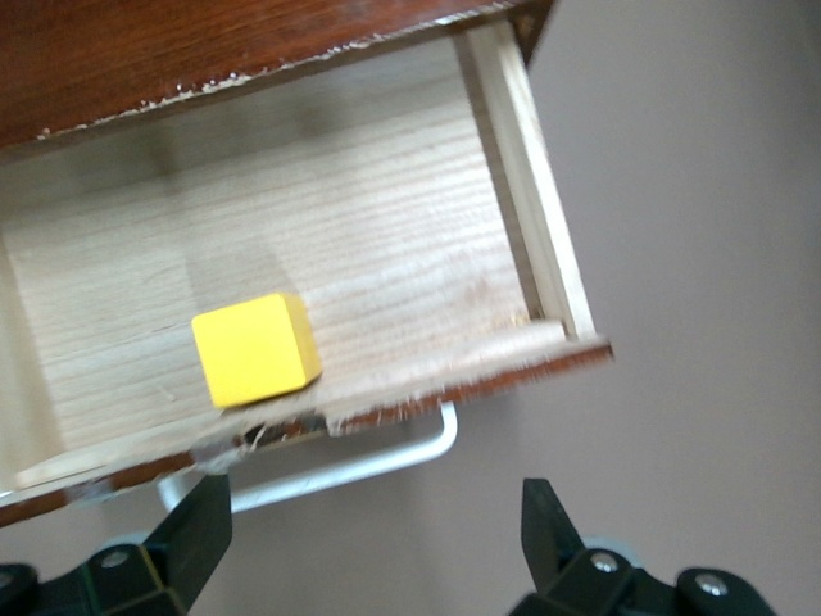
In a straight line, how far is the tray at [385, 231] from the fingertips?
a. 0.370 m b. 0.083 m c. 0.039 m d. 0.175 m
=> d
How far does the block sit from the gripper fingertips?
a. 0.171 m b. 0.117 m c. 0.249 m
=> b
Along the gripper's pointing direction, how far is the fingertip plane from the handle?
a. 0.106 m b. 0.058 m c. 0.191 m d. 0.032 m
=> a
